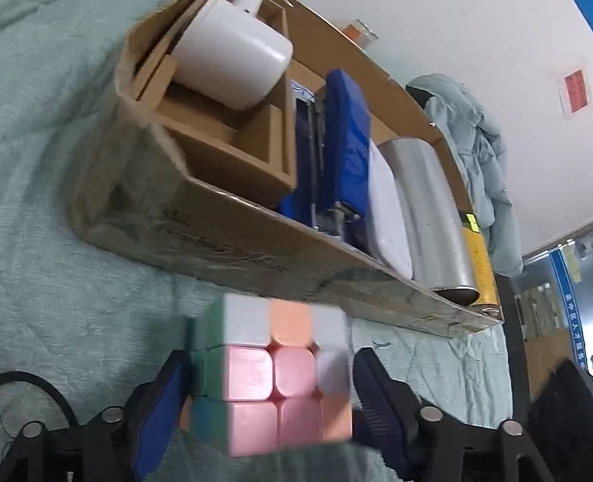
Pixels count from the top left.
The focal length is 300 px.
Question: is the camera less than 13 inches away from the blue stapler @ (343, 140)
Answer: yes

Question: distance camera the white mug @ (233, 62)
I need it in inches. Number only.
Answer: 5.6

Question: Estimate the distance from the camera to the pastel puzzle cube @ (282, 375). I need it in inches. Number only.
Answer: 3.9

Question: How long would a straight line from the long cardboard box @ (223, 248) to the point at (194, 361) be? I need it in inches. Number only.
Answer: 2.0

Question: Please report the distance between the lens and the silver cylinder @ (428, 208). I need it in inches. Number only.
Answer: 10.0

